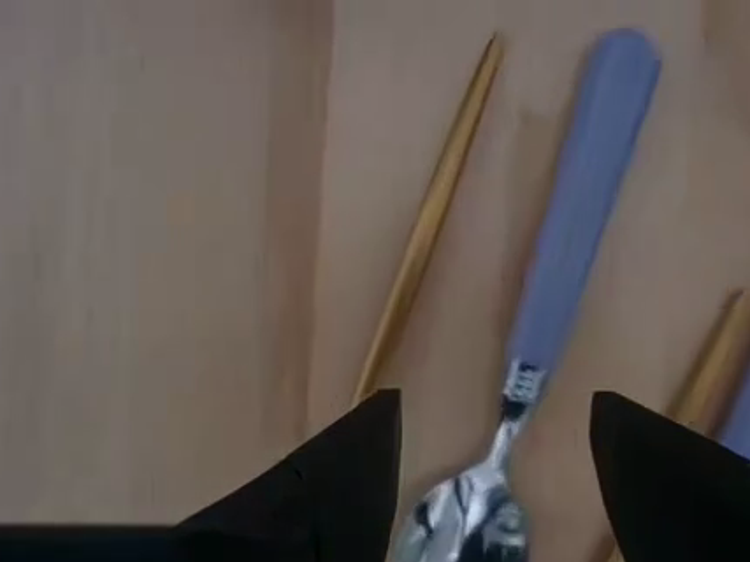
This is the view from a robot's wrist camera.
**Reading the photo as a north-up map, which of the silver spoon near (466, 538) or the lavender handle near (584, 194) would you reach first when walking in from its southern edge?**
the silver spoon

**Seen from the reverse side of a transparent slide of this photo, which side of the lavender handle near (584, 194) is the silver spoon near (466, 538) on: left or right?**
right

**Horizontally in the camera view, the space between the silver spoon near (466, 538) and the lavender handle near (584, 194) lies on which side of the lavender handle near (584, 194), left or right?**
left

**If the items were listed from top to bottom as they appear in the image, would the lavender handle near (584, 194) come after the silver spoon near (466, 538)?**
no

